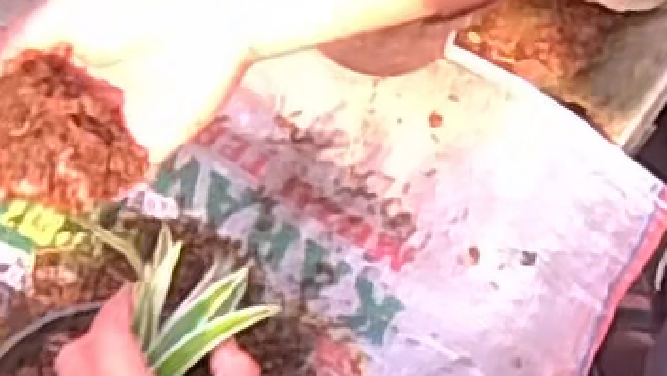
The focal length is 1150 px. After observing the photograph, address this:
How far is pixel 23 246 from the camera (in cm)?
73.9

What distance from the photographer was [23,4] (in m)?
0.81

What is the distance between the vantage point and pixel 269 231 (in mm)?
735

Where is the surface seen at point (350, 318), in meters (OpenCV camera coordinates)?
(0.011, 0.081, 0.722)

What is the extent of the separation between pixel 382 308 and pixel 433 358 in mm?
44

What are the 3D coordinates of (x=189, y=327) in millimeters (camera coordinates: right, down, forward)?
(-69, 67, 555)

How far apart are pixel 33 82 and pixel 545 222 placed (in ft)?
1.26

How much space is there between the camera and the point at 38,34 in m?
0.53

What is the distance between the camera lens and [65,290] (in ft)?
2.38

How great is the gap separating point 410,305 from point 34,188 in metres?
0.29

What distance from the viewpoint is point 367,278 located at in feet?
2.41

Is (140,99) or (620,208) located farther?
(620,208)

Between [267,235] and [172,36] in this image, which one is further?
[267,235]

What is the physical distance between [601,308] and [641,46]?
0.19 meters

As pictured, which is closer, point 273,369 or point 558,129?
point 273,369

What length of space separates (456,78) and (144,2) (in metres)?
0.35

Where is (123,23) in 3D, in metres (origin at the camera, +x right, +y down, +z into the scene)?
(-0.094, -0.073, 0.511)

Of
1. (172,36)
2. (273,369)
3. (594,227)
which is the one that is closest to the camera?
(172,36)

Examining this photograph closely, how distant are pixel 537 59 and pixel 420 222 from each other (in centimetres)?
15.1

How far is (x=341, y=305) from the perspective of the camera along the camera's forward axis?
28.53 inches

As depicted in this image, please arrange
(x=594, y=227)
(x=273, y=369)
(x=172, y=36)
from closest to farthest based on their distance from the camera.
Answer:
(x=172, y=36) → (x=273, y=369) → (x=594, y=227)

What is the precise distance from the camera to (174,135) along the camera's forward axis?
529 mm

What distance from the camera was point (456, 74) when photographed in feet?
2.65
